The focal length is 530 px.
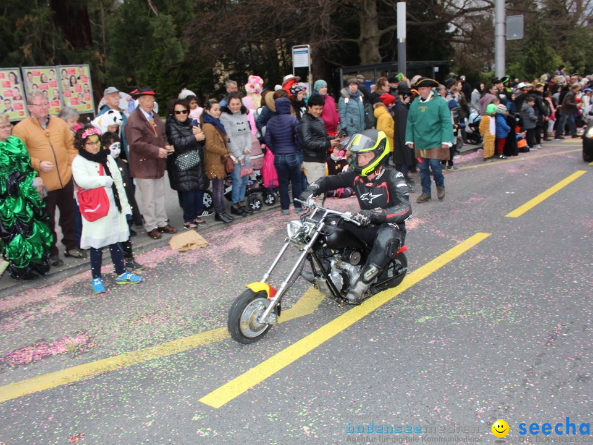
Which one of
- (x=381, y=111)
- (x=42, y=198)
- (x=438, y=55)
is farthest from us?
(x=438, y=55)

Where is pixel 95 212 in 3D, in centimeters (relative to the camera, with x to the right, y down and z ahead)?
(-211, -11, 558)

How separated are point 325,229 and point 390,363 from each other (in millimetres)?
1282

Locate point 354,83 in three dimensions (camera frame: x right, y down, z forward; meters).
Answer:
(1.12, -2.70, 10.27)

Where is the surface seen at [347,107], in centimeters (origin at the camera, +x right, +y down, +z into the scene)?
(99, -223, 1028)

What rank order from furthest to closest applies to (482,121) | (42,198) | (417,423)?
(482,121) > (42,198) > (417,423)

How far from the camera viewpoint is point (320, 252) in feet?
15.6

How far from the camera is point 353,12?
76.9 feet

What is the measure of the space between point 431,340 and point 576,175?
25.5 feet

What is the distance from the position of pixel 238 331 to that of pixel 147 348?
834 millimetres

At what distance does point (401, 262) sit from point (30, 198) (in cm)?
415

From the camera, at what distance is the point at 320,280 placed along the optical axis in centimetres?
480

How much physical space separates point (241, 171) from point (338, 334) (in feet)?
14.4

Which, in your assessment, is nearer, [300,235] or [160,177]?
[300,235]

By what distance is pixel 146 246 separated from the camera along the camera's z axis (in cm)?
725

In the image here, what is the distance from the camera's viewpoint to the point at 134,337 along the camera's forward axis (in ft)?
15.4

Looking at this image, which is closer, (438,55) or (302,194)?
(302,194)

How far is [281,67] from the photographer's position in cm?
2649

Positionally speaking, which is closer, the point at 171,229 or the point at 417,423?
the point at 417,423

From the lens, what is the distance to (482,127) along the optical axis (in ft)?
42.6

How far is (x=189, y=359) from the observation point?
4227 mm

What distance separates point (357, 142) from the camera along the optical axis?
4.96 metres

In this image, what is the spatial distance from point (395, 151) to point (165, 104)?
20.5 m
